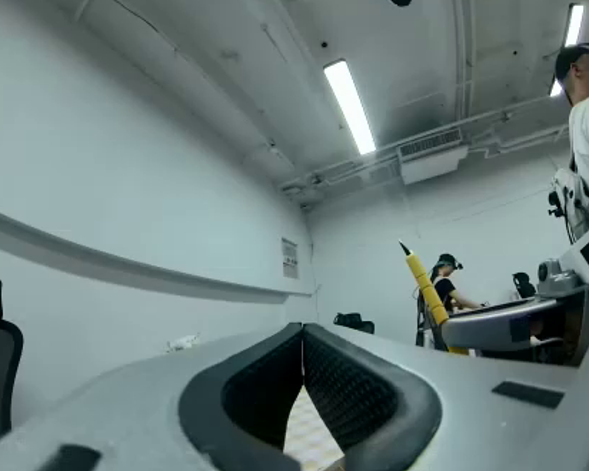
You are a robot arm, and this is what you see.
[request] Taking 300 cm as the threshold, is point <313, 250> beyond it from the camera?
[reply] Yes.
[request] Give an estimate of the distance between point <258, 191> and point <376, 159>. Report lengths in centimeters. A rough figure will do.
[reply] 179 cm.
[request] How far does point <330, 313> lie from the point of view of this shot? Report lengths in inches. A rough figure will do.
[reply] 125 in.
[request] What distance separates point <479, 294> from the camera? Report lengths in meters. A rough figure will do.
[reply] 2.29 m.
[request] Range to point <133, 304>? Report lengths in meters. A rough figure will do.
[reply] 1.27 m.
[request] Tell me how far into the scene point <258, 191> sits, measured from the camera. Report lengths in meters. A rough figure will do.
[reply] 2.71 m.
